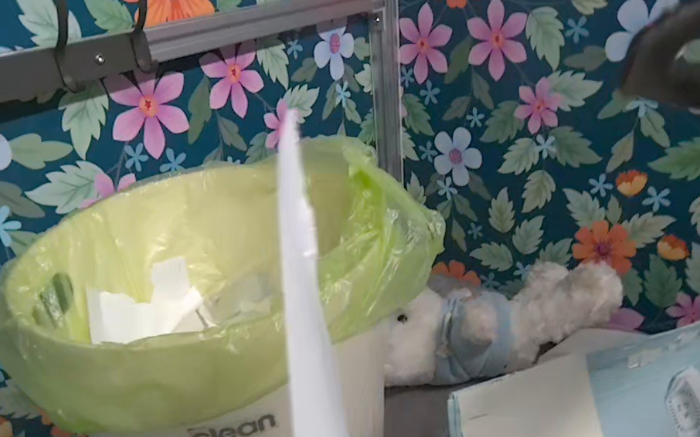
Measured from the camera, is the point at [527, 8] farther than the point at [199, 428]? True or false?
True.
For this photo, is the point at [199, 161] or the point at [693, 31] closer to the camera?
The point at [693, 31].
Between the point at [69, 436] and the point at [232, 70], which is at greater depth?
The point at [232, 70].
Tell me how far into the scene the point at [545, 67] sits, measured from the camera. Measure in mm. No need to be exact.
~753 millimetres.
need distance the point at [232, 70] to the point at [199, 161]
Measure in mm. No need to be exact.
~115 millimetres.
